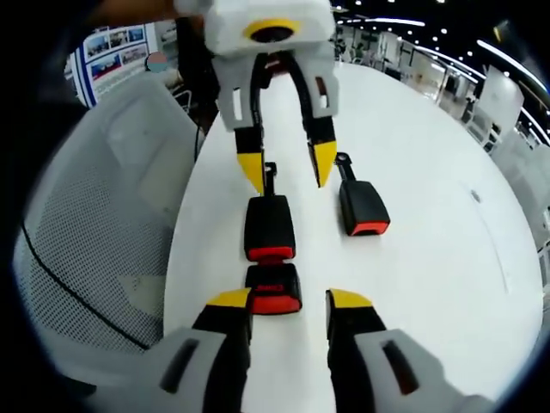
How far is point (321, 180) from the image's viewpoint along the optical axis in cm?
16.4

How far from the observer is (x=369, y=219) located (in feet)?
0.596

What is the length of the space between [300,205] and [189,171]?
20.8 centimetres

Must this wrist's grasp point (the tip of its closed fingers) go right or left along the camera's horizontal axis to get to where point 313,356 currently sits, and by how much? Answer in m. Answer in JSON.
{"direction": "right", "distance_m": 0.026}

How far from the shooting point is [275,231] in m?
0.173

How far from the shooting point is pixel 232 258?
7.46 inches

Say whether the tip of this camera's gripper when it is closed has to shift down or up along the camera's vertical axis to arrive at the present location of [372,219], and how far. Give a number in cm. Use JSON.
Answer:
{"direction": "up", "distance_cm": 5.2}

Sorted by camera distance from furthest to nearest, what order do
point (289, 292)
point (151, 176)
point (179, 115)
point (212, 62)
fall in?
point (179, 115) > point (151, 176) > point (289, 292) > point (212, 62)

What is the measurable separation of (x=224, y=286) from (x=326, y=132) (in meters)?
0.176

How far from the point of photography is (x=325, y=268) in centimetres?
18.2

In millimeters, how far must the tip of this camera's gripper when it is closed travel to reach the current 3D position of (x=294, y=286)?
22

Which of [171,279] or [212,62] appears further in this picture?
[171,279]

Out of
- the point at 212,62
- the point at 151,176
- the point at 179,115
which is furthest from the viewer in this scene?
the point at 179,115

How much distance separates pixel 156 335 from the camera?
135mm

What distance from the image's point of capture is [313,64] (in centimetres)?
10.5

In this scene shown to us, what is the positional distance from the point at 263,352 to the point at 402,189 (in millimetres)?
295

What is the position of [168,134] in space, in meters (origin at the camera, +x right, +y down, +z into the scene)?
(-0.193, -0.130, 0.247)

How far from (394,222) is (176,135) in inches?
14.87

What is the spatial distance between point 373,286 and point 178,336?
18.6cm

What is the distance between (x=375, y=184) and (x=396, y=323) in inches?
7.86

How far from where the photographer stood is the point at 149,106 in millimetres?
199

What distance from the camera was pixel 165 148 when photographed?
0.794 feet

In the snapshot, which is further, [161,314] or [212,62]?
[161,314]

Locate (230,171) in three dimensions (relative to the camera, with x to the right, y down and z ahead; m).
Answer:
(-0.078, -0.060, 0.268)

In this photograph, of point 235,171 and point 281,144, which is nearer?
point 235,171

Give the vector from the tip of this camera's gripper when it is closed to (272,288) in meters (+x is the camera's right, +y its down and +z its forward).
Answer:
(-0.011, 0.003, 0.016)

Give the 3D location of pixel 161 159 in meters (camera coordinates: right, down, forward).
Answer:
(-0.189, -0.080, 0.233)
